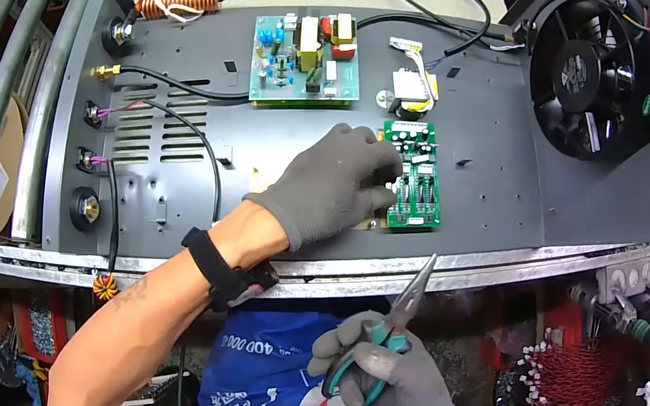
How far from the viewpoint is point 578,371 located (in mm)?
588

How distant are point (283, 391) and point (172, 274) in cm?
23.6

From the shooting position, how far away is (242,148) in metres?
0.386

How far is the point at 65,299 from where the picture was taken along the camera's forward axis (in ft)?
2.183

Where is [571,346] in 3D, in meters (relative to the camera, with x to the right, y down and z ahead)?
(0.571, 0.344, 0.642)

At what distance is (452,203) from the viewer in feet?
1.278

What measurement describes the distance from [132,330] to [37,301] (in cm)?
73.0

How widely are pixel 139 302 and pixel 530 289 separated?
997mm

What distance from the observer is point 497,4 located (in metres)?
0.473

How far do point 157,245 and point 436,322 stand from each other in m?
0.982

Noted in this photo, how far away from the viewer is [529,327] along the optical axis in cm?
90.0

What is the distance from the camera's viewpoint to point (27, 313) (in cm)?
63.0

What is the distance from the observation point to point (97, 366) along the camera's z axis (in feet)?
0.713

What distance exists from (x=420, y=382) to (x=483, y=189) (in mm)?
240

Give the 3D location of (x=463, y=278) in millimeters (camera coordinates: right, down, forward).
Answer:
(157, 87, 381)

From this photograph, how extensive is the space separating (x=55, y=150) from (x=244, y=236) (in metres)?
0.237

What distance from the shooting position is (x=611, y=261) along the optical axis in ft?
1.297

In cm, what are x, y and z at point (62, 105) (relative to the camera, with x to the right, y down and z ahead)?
(-28.7, -10.3, 30.2)
